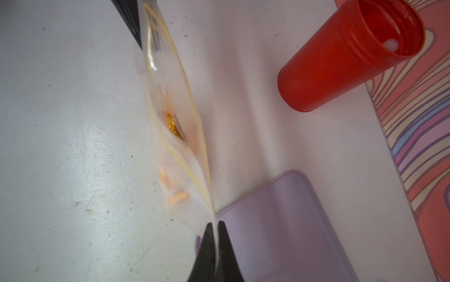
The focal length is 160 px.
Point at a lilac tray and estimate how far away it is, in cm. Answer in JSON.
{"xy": [286, 245], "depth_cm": 26.8}
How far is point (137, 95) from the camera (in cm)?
25.8
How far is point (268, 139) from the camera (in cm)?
29.8
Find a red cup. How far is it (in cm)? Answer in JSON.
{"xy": [330, 72], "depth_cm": 23.2}
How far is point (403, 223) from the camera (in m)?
0.337
